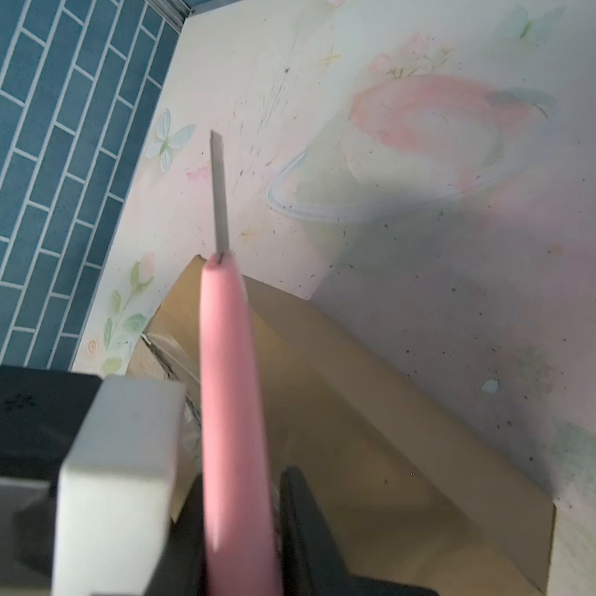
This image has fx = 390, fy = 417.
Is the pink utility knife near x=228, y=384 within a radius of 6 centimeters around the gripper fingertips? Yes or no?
yes
